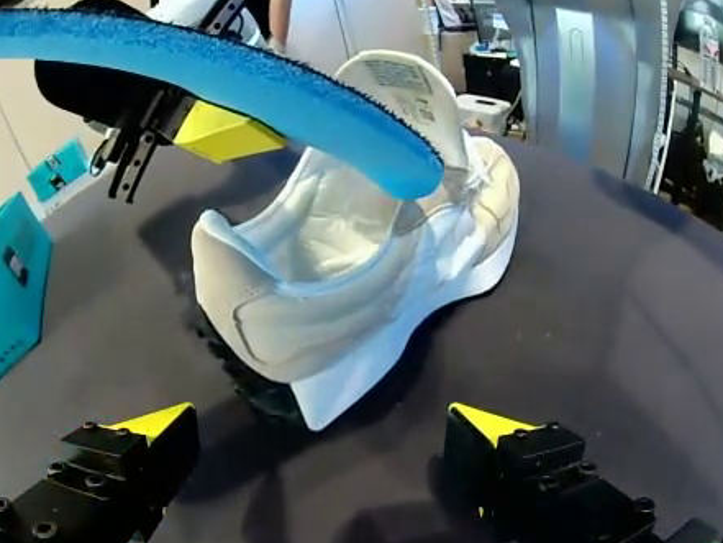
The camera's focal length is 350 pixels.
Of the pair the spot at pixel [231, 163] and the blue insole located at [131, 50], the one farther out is the spot at pixel [231, 163].
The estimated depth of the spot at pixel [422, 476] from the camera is 0.157m.
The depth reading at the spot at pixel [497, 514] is 0.067m.
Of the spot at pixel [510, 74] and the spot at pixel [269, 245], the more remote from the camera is the spot at pixel [510, 74].
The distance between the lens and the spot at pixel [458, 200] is 0.199m.
